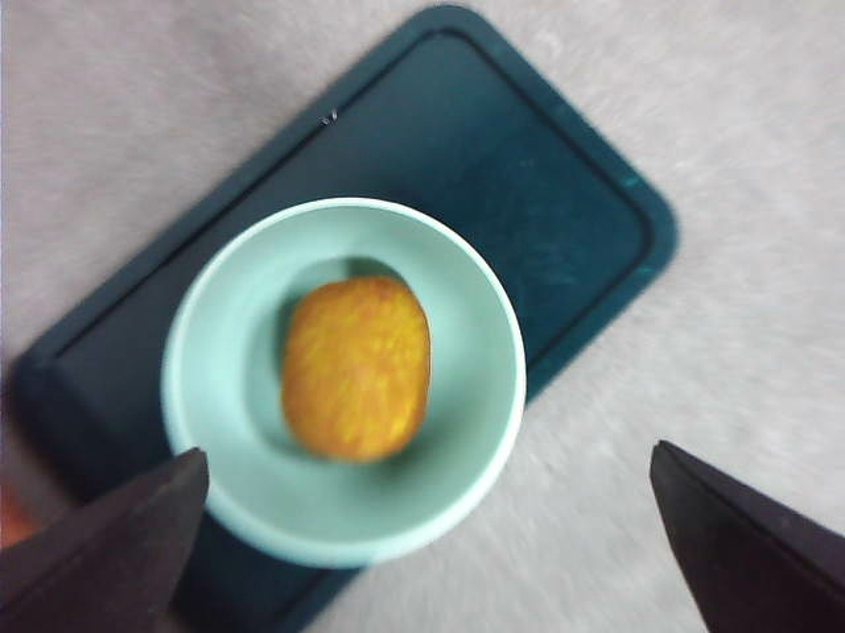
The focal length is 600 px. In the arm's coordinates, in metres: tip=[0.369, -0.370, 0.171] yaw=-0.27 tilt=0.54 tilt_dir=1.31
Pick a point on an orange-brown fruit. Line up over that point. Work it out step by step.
Orange-brown fruit: at (358, 368)
Where the gripper would land: (439, 447)
Error right in the image ≈ -0.029 m
Error up in the image ≈ 0.028 m
Image right, in the arm's axes = (cos(yaw), sin(yaw)) = (cos(-0.27), sin(-0.27)) = (0.964, -0.267)
Image up, in the arm's axes = (-sin(yaw), cos(yaw)) = (0.267, 0.964)
Move = error right × image right + error up × image up = -0.029 × (0.964, -0.267) + 0.028 × (0.267, 0.964) = (-0.020, 0.035) m
Goal = tip + move = (0.369, -0.370) + (-0.020, 0.035) = (0.349, -0.335) m
Length of the move = √((-0.020)² + 0.035²) = 0.040 m
Lined up already (within 0.02 m)? 0.040 ≥ 0.02, so no
